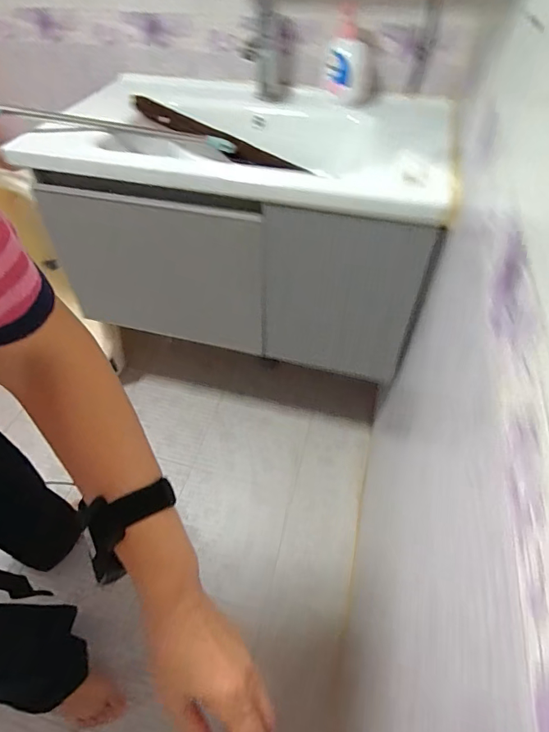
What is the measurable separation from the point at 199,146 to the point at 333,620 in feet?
3.63

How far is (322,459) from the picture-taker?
123.6cm

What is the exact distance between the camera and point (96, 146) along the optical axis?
78.1cm

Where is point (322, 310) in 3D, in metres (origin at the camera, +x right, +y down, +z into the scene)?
(0.095, -0.113, 0.863)

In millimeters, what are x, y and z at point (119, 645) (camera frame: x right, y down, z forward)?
(-344, 616, 966)

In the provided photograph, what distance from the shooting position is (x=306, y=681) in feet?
3.22

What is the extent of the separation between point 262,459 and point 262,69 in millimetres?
994

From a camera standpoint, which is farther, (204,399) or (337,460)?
(204,399)

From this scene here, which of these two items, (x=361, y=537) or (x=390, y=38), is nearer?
(x=390, y=38)

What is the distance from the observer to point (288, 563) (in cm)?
110.3

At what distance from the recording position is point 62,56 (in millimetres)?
1059

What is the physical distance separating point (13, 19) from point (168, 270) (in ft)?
2.60

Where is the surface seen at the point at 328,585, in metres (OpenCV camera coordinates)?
(0.127, 0.528, 1.068)

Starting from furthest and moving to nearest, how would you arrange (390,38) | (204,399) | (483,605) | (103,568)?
(204,399), (483,605), (390,38), (103,568)

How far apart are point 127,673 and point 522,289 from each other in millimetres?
1060

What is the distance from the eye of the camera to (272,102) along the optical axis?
912 millimetres

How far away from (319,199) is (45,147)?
0.53m

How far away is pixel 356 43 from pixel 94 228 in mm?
639

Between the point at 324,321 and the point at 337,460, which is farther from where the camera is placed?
the point at 337,460

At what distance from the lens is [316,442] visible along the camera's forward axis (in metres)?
1.27

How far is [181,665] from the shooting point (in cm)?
30.4

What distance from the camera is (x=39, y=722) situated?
2.880 ft

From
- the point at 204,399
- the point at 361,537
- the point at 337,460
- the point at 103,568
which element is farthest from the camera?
the point at 204,399
